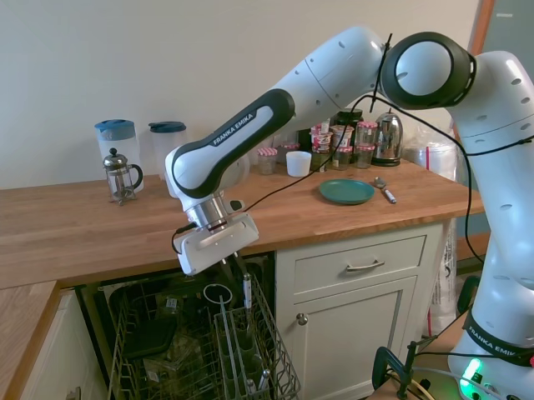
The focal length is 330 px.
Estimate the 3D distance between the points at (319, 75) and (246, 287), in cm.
45.4
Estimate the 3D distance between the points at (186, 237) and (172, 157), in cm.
17.3
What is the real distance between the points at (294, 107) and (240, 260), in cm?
36.0
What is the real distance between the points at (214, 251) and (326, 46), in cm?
43.9
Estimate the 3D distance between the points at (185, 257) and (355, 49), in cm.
47.4
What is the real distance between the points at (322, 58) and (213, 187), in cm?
28.1
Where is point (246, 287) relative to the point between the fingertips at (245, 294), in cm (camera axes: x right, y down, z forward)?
0.2, -1.8, -0.4
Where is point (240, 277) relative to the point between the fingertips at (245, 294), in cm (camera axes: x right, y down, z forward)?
-1.1, -3.7, 0.0
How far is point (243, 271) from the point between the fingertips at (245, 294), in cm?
5.1
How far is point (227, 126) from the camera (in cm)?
55.5
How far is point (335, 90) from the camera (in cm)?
53.6
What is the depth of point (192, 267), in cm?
64.8
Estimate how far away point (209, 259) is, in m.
0.675
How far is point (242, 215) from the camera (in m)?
0.757
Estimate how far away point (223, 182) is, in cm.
60.8
